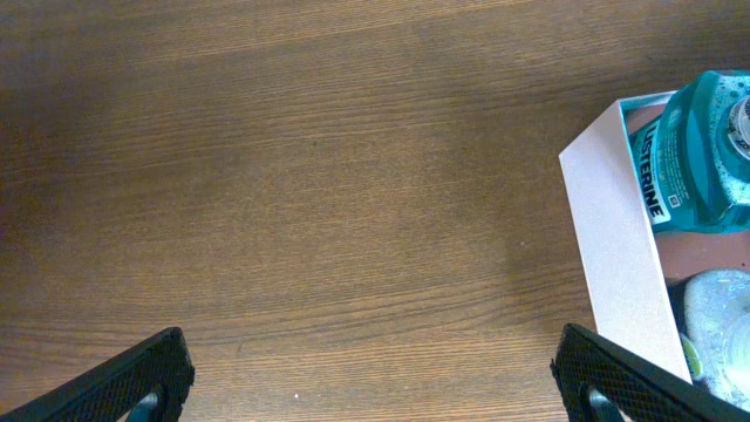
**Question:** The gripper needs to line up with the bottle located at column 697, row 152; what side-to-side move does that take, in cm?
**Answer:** For the bottle located at column 697, row 152: 15 cm to the right.

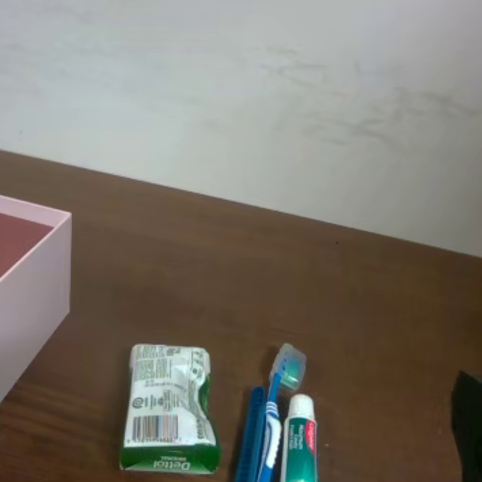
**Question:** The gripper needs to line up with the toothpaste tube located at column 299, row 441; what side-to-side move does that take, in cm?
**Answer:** For the toothpaste tube located at column 299, row 441: 6 cm to the right.

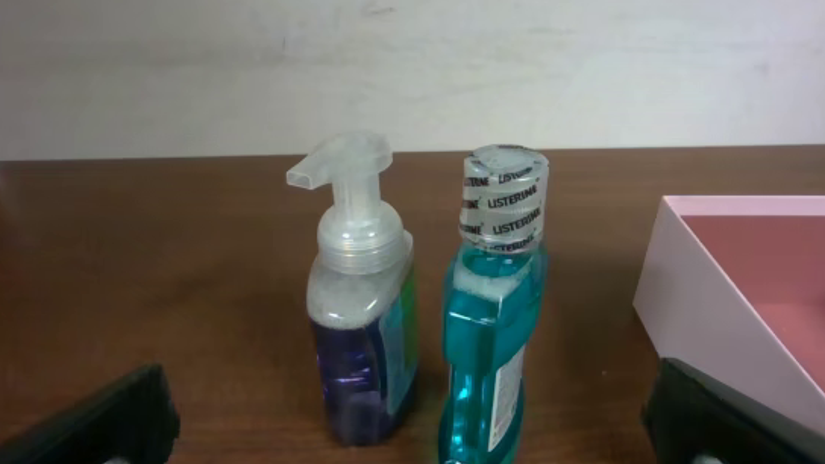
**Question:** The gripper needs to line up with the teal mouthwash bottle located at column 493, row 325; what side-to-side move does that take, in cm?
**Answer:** For the teal mouthwash bottle located at column 493, row 325: 3 cm to the right.

